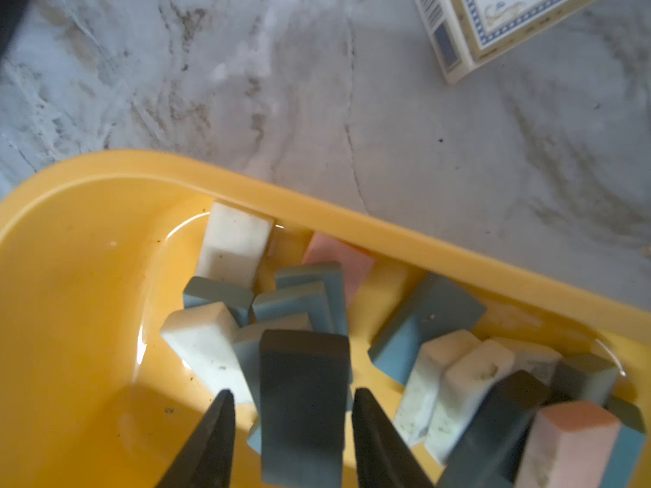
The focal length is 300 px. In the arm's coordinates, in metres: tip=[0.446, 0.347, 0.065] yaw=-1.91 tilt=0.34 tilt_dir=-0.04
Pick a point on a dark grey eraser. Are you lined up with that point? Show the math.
Dark grey eraser: pixel (303, 407)
Going straight down, the gripper lands at: (297, 406)
Gap right in the picture ~ 0.003 m
Gap up in the picture ~ 0.010 m
Picture right, in the arm's axes = (cos(yaw), sin(yaw)) = (cos(-1.91), sin(-1.91)) = (-0.333, -0.943)
Picture up, in the arm's axes = (-sin(yaw), cos(yaw)) = (0.943, -0.333)
Move = gap right * picture right + gap up * picture up = 0.003 * (-0.333, -0.943) + 0.010 * (0.943, -0.333) = (0.008, -0.006) m
Goal = tip + move = (0.446, 0.347) + (0.008, -0.006) = (0.454, 0.341) m
Distance to move = sqrt(0.008**2 + (-0.006)**2) = 0.010 m
Lined up (within 0.02 m)? 0.010 < 0.02, so yes
